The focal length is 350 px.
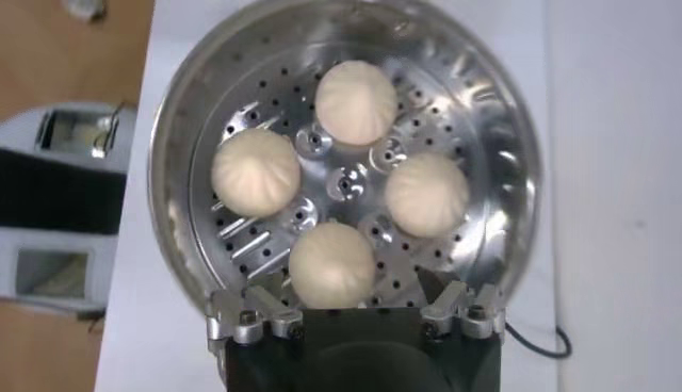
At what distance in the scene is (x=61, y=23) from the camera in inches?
49.11

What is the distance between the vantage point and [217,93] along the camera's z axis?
1.042ft

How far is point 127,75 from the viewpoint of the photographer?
4.075 feet

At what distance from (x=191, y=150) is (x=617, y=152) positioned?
0.568 meters

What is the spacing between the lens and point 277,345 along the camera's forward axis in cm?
14.5

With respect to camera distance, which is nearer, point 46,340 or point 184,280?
point 184,280

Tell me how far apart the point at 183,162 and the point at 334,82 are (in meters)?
0.145

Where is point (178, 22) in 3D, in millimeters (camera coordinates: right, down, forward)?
(-235, -256, 497)

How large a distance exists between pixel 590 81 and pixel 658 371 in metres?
0.407

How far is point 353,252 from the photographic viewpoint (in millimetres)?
280

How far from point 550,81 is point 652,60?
0.163 metres

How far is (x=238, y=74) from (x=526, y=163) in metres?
0.262

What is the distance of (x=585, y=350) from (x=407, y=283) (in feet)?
1.035

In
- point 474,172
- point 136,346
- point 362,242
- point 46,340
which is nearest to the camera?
point 362,242

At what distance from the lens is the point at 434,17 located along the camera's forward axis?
27.7 cm

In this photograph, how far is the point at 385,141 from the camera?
33.9cm

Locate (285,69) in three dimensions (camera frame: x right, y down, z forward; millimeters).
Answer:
(-56, -129, 341)

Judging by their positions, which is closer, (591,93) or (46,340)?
(591,93)

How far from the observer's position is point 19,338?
3.477 feet

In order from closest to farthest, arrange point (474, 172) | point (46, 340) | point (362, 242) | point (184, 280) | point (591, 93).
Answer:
point (184, 280) → point (362, 242) → point (474, 172) → point (591, 93) → point (46, 340)

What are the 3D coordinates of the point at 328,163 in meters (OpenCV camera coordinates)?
(-0.013, -0.036, 0.332)

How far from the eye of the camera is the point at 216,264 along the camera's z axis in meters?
0.301
